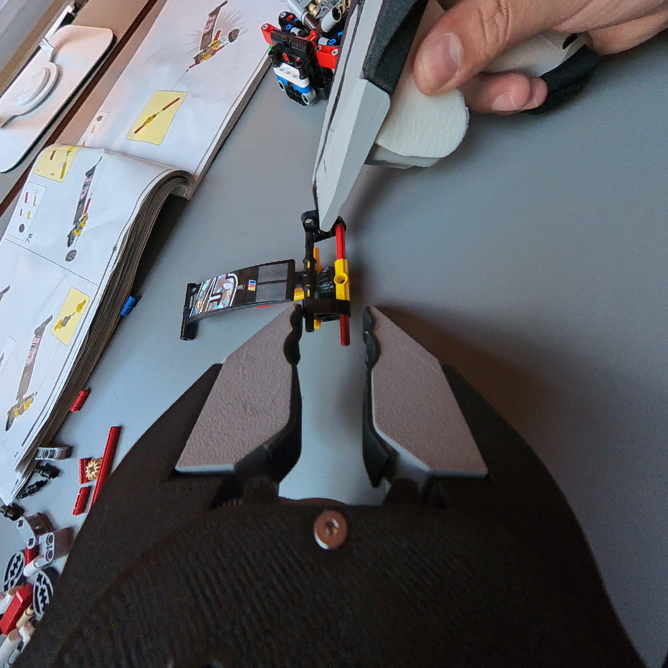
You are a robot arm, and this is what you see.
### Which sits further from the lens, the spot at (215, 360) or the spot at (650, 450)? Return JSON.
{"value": "spot at (215, 360)"}

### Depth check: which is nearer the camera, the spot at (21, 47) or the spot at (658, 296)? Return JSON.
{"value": "spot at (658, 296)"}

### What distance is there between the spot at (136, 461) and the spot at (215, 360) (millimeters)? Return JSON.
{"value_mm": 120}

